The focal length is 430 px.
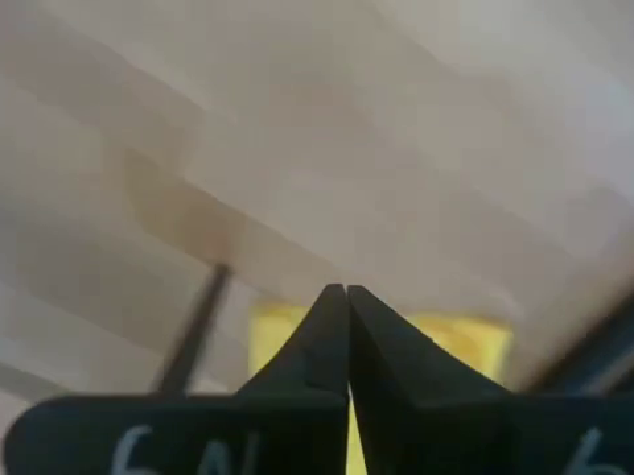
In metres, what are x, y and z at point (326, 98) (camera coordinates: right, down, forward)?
(0.006, -0.082, 0.254)

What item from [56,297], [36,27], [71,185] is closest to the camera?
[36,27]

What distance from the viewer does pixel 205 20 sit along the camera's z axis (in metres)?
0.236

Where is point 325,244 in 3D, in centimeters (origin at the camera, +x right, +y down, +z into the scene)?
(0.6, 0.5, 29.3)

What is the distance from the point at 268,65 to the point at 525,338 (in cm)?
26.9

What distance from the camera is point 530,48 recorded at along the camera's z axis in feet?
0.797

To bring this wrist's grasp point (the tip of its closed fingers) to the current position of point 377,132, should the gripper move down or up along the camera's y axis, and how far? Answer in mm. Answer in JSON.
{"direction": "up", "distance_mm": 83}

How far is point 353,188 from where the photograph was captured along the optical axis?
0.277 metres

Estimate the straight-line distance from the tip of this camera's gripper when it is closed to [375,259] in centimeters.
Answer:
19.2

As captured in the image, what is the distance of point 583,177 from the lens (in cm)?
27.6

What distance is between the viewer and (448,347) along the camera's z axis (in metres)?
0.316

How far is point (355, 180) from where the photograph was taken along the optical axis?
0.901 feet

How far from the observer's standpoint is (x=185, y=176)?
272 mm

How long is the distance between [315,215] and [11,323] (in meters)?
0.247

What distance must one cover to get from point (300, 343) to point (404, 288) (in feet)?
0.805

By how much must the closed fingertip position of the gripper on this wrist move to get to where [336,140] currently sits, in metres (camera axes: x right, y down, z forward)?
(0.003, -0.078, 0.155)

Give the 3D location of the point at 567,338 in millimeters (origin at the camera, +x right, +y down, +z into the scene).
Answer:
(192, 77, 329)

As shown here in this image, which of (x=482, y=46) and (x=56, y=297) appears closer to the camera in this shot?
(x=482, y=46)

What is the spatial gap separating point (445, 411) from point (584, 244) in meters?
0.300

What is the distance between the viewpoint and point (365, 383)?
82mm

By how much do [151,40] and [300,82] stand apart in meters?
0.087

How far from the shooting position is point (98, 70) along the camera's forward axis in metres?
0.246

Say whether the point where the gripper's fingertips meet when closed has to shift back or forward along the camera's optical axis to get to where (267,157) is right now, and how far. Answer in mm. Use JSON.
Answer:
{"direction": "forward", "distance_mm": 159}

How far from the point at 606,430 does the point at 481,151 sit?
25.6 centimetres

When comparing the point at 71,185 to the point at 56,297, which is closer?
the point at 71,185

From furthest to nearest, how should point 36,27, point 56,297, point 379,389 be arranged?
1. point 56,297
2. point 36,27
3. point 379,389

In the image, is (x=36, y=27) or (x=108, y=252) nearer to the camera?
(x=36, y=27)
